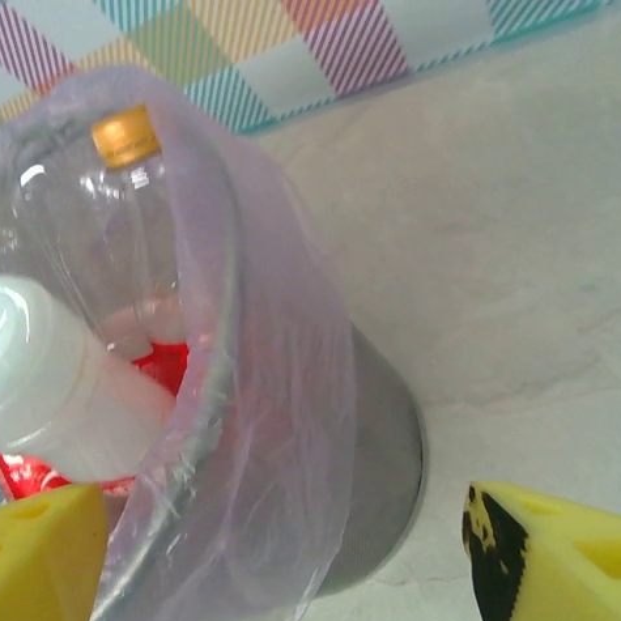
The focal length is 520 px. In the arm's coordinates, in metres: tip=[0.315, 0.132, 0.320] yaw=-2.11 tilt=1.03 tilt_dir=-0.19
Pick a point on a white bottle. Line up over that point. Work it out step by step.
White bottle: at (3, 373)
Going straight down, the gripper lands at: (519, 558)
Gap right in the image ≈ -0.094 m
Gap up in the image ≈ 0.044 m
Image right, in the arm's axes = (cos(yaw), sin(yaw)) = (cos(-2.11), sin(-2.11)) = (-0.513, -0.858)
Image up, in the arm's axes = (-sin(yaw), cos(yaw)) = (0.858, -0.513)
Move = gap right * image right + gap up * image up = -0.094 * (-0.513, -0.858) + 0.044 * (0.858, -0.513) = (0.086, 0.058) m
New position = tip + move = (0.315, 0.132) + (0.086, 0.058) = (0.401, 0.190) m
Length of the move = sqrt(0.086^2 + 0.058^2) = 0.104 m
Lined up to begin with (within 0.02 m)? 0.104 >= 0.02, so no
